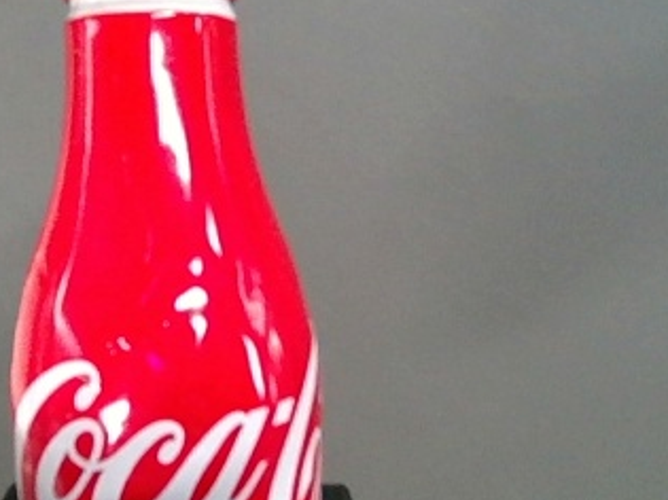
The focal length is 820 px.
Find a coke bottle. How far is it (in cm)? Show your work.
Position in the image: (164, 359)
Edge pixels: (22, 307), (304, 307)
Size in pixels = 304 − 22 = 282 px
True size ≈ 4.3 cm
Depth = focal length × true size / size in pixels = 820 × 4.3 / 282 = 12.5 cm
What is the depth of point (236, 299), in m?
0.12
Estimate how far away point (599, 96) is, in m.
0.44
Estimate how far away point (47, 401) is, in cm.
11.9
